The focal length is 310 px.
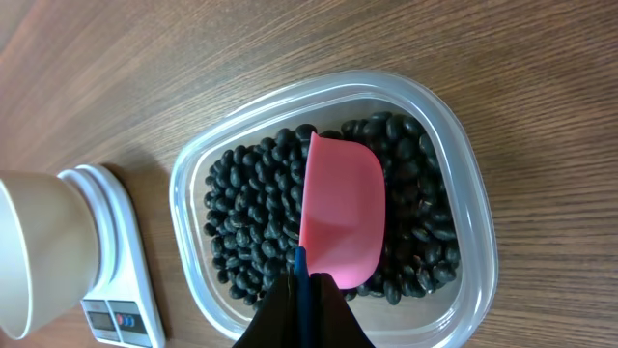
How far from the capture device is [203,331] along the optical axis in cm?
30.5

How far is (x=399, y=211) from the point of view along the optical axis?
0.466 feet

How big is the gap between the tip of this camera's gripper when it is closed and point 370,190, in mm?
57

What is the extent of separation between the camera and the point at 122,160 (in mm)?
350

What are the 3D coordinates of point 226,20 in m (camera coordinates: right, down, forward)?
(-0.062, -0.119, 0.243)

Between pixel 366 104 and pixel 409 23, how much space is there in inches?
2.74

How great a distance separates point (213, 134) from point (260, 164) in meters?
0.029

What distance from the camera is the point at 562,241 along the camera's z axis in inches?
5.75

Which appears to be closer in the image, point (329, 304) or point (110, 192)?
point (329, 304)

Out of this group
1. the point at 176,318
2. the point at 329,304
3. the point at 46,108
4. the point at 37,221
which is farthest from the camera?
the point at 46,108

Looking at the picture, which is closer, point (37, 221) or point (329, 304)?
point (329, 304)

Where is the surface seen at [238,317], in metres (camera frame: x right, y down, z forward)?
(-0.038, 0.081, 0.176)

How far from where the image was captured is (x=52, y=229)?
274 mm

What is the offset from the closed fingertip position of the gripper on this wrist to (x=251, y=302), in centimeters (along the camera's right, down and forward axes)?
(-3.1, 3.9, 8.4)

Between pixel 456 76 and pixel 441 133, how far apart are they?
0.077 metres

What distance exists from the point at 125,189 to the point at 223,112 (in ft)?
0.599

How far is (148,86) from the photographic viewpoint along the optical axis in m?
0.309

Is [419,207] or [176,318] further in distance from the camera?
[176,318]

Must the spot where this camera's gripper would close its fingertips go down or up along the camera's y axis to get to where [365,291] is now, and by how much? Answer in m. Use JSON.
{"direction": "down", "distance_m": 0.024}

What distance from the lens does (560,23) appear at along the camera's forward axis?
0.138 m

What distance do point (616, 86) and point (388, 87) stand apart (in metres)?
0.103

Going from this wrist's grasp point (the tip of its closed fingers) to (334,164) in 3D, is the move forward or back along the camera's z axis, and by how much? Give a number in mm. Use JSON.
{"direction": "forward", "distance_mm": 40}

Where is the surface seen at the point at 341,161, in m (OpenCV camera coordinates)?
(0.015, -0.005, 0.136)

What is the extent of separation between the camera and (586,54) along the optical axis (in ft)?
0.441

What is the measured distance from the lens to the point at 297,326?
2.83 inches

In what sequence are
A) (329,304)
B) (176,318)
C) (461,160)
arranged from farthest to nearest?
(176,318)
(461,160)
(329,304)

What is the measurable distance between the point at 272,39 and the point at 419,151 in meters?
0.141
